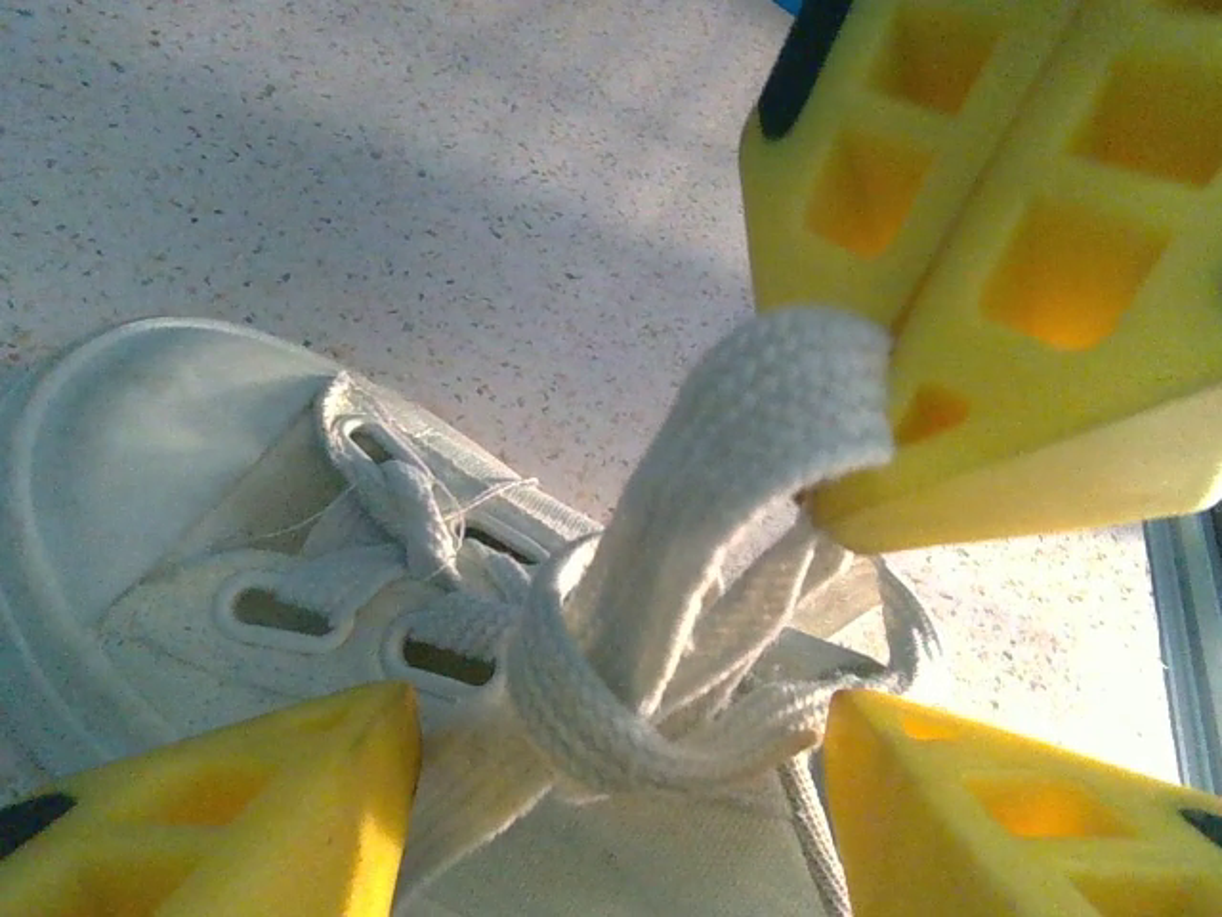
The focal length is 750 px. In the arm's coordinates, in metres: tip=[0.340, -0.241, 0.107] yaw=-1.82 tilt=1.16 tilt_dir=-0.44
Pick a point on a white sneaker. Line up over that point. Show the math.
White sneaker: pixel (243, 533)
Where the gripper would land: (621, 730)
Offset right in the picture ≈ -0.054 m
Offset up in the picture ≈ 0.040 m
Picture right, in the arm's axes = (cos(yaw), sin(yaw)) = (cos(-1.82), sin(-1.82)) = (-0.247, -0.969)
Picture up, in the arm's axes = (-sin(yaw), cos(yaw)) = (0.969, -0.247)
Move = offset right · picture right + offset up · picture up = -0.054 · (-0.247, -0.969) + 0.040 · (0.969, -0.247) = (0.052, 0.042) m
Goal = tip + move = (0.340, -0.241) + (0.052, 0.042) = (0.392, -0.199) m
Length of the move = √(0.052² + 0.042²) = 0.067 m
Lined up before the move (within 0.02 m)? 0.067 ≥ 0.02, so no
